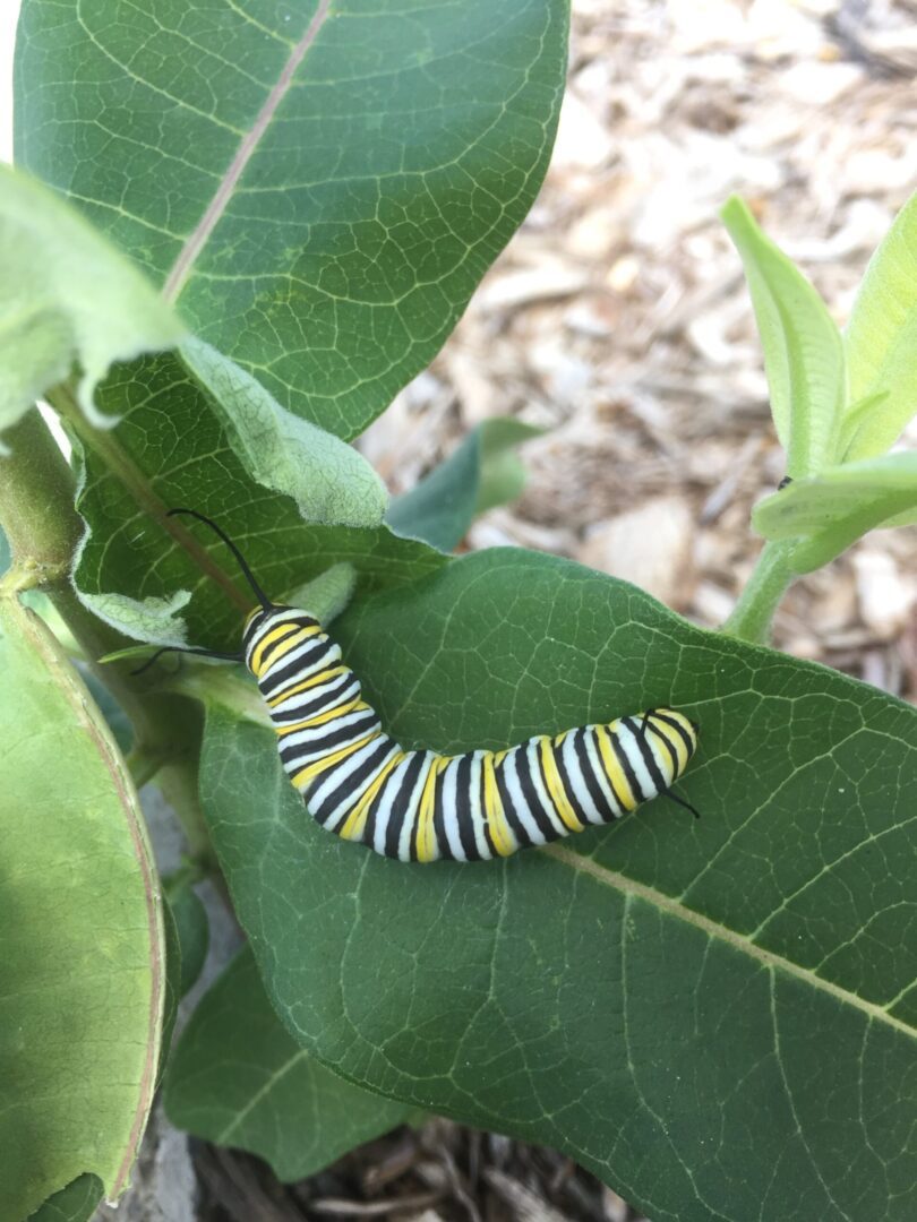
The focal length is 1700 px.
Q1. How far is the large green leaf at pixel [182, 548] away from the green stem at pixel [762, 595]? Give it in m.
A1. Approximately 0.053m.

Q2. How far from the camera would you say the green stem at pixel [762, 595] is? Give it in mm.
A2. The depth is 152mm.

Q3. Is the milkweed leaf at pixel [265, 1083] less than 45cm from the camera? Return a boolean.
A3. true

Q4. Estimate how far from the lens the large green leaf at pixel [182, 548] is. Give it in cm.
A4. Around 15.9cm.

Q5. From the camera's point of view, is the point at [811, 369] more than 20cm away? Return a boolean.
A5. false

